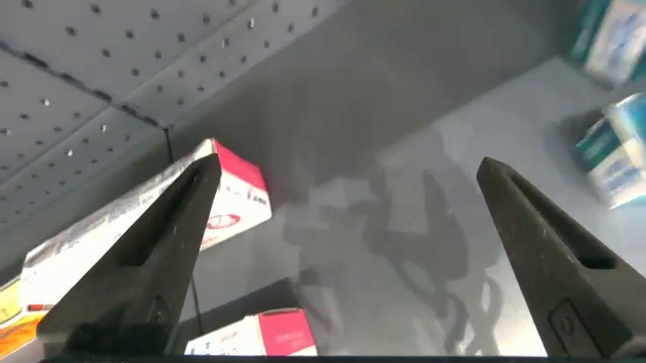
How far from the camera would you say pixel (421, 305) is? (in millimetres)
Around 193 mm.

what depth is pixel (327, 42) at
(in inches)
Somewhere near 11.0 in.

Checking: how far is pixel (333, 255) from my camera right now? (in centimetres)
Maybe 22.4 cm.

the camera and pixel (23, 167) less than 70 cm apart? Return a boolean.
True

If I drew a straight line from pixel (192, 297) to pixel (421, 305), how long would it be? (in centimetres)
approx 17.8 cm

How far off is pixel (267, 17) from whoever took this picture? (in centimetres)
About 26.6 cm.

